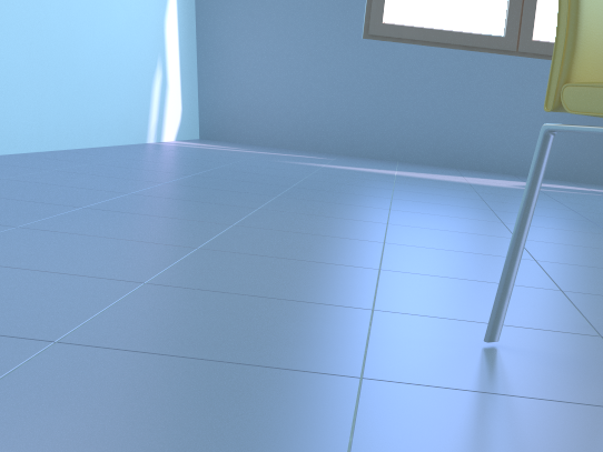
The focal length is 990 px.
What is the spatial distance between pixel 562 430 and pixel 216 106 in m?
5.14

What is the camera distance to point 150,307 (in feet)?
4.57

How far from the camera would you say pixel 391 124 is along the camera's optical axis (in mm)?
5901

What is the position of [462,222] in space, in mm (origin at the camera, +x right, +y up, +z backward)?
(476, 9, -2900)

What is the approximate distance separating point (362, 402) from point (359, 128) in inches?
195

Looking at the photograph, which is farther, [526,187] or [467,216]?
[467,216]

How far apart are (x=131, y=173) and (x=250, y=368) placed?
2268mm

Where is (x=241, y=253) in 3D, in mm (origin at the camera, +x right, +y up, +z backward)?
(-113, -53, -1925)

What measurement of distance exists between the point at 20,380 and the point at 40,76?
9.41 feet

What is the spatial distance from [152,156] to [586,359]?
310cm

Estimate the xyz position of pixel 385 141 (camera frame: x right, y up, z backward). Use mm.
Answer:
(506, 510, -5918)

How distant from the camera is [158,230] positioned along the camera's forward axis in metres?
2.12

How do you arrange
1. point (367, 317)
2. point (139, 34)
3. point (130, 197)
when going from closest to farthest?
point (367, 317)
point (130, 197)
point (139, 34)

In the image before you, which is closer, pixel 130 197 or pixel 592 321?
pixel 592 321

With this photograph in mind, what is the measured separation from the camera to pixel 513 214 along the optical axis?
3.32m

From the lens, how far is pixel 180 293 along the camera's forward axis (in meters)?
1.50

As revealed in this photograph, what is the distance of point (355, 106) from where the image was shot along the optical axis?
19.4ft

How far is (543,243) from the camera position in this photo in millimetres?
2591

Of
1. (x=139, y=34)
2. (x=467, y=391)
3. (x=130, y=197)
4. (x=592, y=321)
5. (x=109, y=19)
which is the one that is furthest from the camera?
(x=139, y=34)

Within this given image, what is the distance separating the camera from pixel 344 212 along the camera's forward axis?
283cm

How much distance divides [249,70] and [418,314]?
459 cm

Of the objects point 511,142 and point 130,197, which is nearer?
point 130,197

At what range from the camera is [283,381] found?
109 cm
